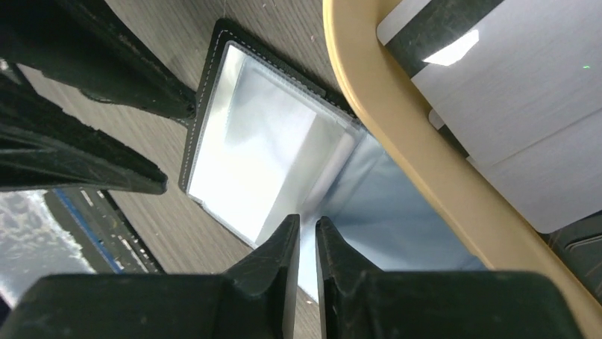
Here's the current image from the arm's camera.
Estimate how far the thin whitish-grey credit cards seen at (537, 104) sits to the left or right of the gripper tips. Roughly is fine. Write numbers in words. right by six centimetres
